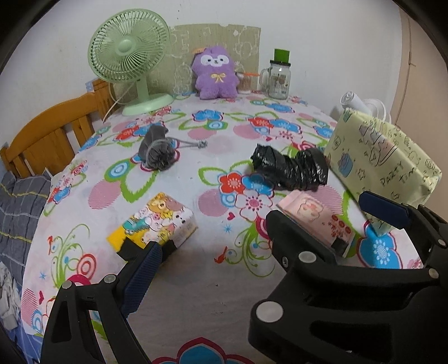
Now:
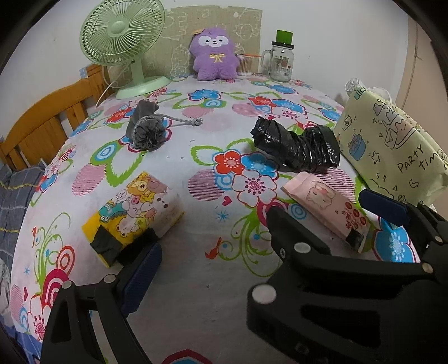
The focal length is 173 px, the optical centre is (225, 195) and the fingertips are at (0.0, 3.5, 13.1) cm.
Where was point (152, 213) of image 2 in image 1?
[173, 228]
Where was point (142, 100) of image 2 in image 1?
[152, 124]
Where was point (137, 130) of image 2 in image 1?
[150, 152]
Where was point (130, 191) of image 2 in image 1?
[151, 208]
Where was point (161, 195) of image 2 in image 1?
[178, 212]
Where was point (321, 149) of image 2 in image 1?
[311, 170]
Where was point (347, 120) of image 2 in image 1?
[336, 140]
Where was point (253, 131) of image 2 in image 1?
[253, 157]
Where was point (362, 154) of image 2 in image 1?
[350, 171]
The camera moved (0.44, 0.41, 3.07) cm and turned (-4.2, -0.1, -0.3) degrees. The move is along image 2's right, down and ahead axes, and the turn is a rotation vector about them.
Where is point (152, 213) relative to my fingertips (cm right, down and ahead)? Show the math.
Same point in image 1: (173, 228)
Lens distortion: small
Without the rotation = (173, 228) rotated by (4.2, 0.1, 0.3) degrees = (174, 215)
Parallax in x = 174 - 152 = 22 px
Pixels from centre = 174 - 225 = -51 px
Depth = (focal length × move right - pixels from centre × move ahead) / parallax = (173 × 0.44 - (-51) × 3.07) / 22 = (76.12 - (-156.57)) / 22 = 232.69 / 22 = 10.6 cm
Right of the camera ≈ -4.8 cm
Down from the camera ≈ 1.2 cm
Offset = (right, down, depth) - fingertips = (-4.8, 1.2, 10.6) - (0.0, 3.5, 13.1) = (-4.8, -2.3, -2.5) cm
Would closing now pinch that exact spot? no
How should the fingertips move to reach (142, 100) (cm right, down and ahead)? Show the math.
Same point in image 1: (152, 124)
Lens distortion: too large to triangulate
Estimated depth ≈ 17.3 cm
Right of the camera ≈ -10.4 cm
Down from the camera ≈ -11.8 cm
Offset = (right, down, depth) - fingertips = (-10.4, -11.8, 17.3) - (0.0, 3.5, 13.1) = (-10.4, -15.3, 4.2) cm
Would closing now pinch that exact spot? no
